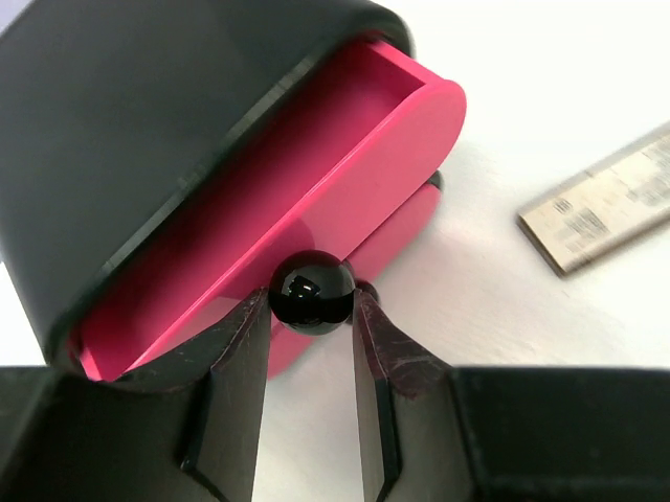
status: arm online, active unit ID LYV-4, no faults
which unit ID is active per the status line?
The active unit ID is LYV-4.

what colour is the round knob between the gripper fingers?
The knob is black.

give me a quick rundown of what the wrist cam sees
The gripper's two dark fingers are closed around a round knob on the front of a partly open drawer. The drawer slides out of a dark rounded housing, and everything sits on a white surface. A light-coloured block with dark markings lies off to the right.

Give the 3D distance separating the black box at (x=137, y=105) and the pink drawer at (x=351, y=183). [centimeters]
9.6cm

